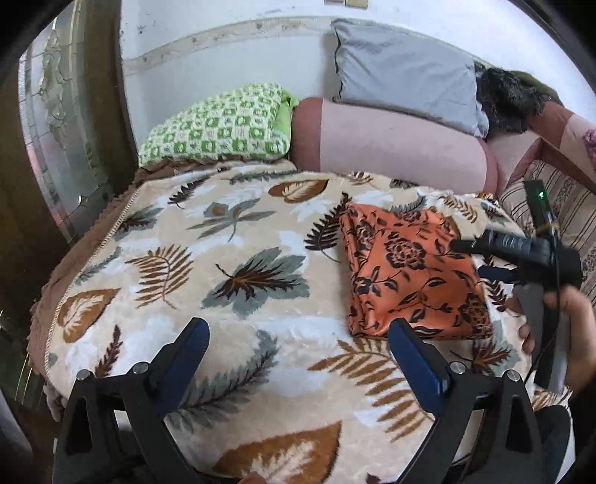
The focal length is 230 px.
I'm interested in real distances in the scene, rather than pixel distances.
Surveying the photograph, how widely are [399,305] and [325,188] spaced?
0.37 meters

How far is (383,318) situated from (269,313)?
150 mm

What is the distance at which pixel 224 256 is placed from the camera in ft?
1.25

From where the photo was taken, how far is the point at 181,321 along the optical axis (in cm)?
27.5

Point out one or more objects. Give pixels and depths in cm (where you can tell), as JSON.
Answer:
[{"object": "pink bolster", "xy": [395, 145], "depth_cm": 60.5}, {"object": "leaf-patterned blanket", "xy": [231, 238], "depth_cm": 41.3}, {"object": "grey pillow", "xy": [406, 71]}, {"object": "green checked pillow", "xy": [220, 125], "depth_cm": 56.0}]

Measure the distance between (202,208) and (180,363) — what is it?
1.575ft

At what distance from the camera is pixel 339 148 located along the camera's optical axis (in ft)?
2.08

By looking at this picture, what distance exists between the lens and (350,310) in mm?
298

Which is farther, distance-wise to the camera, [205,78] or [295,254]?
[205,78]

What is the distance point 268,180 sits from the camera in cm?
58.2

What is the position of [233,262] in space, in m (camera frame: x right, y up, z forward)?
(-0.106, -0.010, 0.373)

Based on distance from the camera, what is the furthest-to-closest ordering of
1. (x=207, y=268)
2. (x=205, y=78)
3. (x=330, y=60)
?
1. (x=205, y=78)
2. (x=330, y=60)
3. (x=207, y=268)

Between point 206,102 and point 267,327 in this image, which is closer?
point 267,327

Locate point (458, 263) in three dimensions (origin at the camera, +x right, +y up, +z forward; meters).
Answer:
(0.273, -0.012, 0.318)

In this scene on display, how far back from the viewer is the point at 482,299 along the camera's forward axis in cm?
27.2

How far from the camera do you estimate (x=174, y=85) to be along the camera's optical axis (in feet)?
2.40

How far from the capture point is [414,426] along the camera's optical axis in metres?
0.18

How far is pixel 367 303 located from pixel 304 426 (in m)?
0.16
